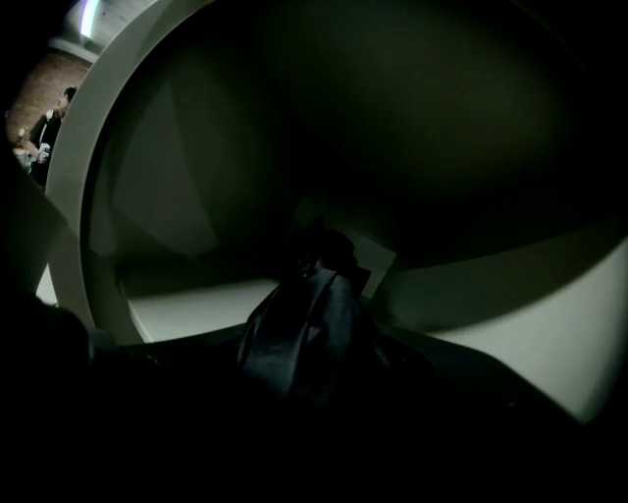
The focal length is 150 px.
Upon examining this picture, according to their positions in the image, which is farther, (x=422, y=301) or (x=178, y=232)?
(x=422, y=301)

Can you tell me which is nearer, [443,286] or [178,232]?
[178,232]

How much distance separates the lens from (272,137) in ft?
0.583

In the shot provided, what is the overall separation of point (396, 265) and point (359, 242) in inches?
4.31

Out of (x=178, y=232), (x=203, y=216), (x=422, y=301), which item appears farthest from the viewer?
(x=422, y=301)

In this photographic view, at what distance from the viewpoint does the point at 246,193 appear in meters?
0.193

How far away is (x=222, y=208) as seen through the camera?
16.4 centimetres

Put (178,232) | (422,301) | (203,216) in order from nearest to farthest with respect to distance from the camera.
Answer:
(178,232)
(203,216)
(422,301)

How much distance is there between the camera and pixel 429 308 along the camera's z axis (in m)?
0.157

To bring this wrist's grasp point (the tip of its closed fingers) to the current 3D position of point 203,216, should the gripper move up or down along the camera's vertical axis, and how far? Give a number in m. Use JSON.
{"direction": "up", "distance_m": 0.088}

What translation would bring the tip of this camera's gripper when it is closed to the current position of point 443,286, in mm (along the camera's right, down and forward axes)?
(172, -3, 46)

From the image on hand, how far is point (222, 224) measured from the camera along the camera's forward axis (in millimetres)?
175

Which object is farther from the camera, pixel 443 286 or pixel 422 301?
pixel 422 301

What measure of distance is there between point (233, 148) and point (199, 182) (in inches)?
2.09

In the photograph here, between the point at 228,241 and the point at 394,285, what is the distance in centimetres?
32.6

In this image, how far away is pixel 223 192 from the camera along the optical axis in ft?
0.504

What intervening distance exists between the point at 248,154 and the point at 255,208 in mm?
88

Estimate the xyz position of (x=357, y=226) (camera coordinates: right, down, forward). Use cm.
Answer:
(10.9, -5.5, 36.6)

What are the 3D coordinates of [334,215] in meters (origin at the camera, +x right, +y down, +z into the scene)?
(0.049, -0.083, 0.375)

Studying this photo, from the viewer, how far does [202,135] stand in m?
0.096

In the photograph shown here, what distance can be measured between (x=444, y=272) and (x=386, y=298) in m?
0.156

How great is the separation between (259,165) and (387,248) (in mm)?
334

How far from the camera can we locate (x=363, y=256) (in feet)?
1.220

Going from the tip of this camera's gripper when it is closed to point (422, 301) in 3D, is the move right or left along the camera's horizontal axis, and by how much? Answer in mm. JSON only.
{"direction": "right", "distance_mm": 163}

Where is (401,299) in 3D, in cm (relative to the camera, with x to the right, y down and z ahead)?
(15.7, 9.3, 23.8)

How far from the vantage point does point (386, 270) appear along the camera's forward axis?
367mm

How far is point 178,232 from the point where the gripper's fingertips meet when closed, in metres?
0.149
